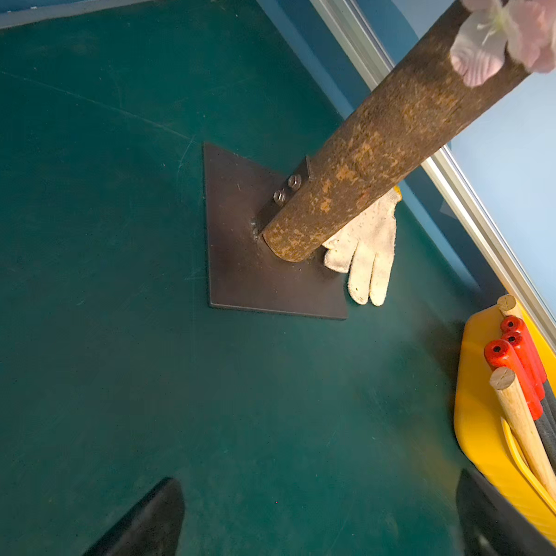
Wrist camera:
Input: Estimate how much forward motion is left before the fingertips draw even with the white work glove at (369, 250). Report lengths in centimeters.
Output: About 28.8 centimeters, forward only.
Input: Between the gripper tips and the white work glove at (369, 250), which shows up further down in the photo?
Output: In the photo, the gripper tips appear further down.
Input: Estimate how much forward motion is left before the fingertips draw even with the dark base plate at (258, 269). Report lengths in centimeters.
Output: About 18.1 centimeters, forward only.
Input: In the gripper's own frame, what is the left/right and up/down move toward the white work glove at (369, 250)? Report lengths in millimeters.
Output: Move the gripper 62 millimeters right and 27 millimeters down.
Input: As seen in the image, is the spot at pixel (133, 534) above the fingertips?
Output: No.
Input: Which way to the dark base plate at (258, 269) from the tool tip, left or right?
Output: Left for the dark base plate at (258, 269).
